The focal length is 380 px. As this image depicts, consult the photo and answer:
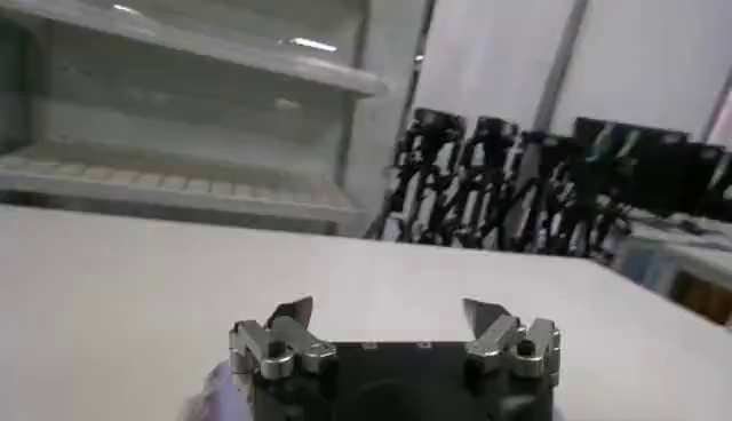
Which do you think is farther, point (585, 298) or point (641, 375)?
point (585, 298)

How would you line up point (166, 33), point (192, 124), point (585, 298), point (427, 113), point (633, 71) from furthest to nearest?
point (633, 71)
point (427, 113)
point (192, 124)
point (166, 33)
point (585, 298)

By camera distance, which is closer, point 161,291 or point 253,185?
point 161,291

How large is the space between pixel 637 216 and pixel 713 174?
13.44 inches

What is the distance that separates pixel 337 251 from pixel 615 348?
1.348 feet

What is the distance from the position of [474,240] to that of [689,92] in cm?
187.5

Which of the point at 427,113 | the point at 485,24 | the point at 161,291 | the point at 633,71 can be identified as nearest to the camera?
the point at 161,291

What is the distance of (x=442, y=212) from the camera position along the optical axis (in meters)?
1.194

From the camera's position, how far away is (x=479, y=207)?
1388mm

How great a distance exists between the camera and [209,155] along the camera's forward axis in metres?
1.147

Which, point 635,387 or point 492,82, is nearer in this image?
point 635,387

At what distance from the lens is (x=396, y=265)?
60.0cm

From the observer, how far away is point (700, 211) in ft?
5.416

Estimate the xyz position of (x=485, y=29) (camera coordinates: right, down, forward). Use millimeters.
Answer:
(525, -827, 1666)

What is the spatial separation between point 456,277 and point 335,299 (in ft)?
0.767

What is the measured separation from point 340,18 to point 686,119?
7.465 ft

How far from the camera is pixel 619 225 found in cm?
145.3

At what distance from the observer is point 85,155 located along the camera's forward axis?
3.449 feet

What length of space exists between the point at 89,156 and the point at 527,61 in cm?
181.1

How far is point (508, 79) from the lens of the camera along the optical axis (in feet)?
5.875

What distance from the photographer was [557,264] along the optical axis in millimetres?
801

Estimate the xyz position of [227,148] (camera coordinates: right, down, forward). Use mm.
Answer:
(-431, -207, 1158)

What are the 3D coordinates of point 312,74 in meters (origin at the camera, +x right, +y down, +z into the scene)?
(-0.137, -0.353, 0.947)
